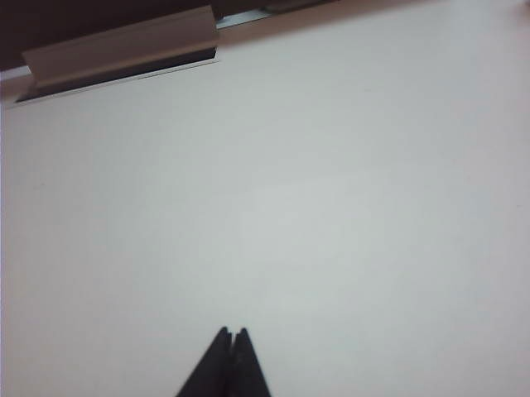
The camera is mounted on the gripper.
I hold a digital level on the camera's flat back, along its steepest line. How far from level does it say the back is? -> 49°
